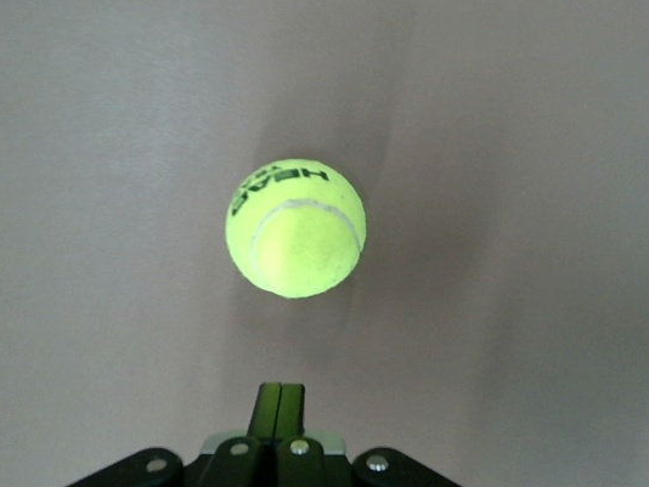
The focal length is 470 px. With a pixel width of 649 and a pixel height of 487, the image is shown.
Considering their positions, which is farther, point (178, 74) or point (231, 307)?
point (231, 307)

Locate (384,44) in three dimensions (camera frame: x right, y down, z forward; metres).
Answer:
(0.032, -0.106, 0.247)

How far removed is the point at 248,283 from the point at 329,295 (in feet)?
0.15

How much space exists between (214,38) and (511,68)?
0.527 ft

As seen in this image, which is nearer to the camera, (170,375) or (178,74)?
(178,74)

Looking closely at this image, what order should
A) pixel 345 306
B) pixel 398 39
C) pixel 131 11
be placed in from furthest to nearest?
pixel 345 306
pixel 398 39
pixel 131 11

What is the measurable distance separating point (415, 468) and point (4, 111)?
247 millimetres

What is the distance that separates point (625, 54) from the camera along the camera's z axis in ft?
0.87

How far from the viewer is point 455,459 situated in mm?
299

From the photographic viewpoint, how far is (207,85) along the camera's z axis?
0.785 ft

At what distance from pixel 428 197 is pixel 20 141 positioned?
21.7 cm

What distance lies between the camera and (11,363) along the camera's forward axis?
0.25m

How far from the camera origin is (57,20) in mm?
224

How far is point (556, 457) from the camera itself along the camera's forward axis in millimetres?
309

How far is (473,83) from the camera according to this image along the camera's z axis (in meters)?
0.26

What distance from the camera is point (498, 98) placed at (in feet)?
0.86

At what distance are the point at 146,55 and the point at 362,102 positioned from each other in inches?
4.49

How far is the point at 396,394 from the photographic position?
0.935 feet

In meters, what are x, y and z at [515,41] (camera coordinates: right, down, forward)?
(0.105, -0.110, 0.257)

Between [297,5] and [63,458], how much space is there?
28.1cm

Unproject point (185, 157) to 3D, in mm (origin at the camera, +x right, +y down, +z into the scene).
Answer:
(-73, -45, 244)

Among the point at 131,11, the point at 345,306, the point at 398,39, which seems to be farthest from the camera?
the point at 345,306
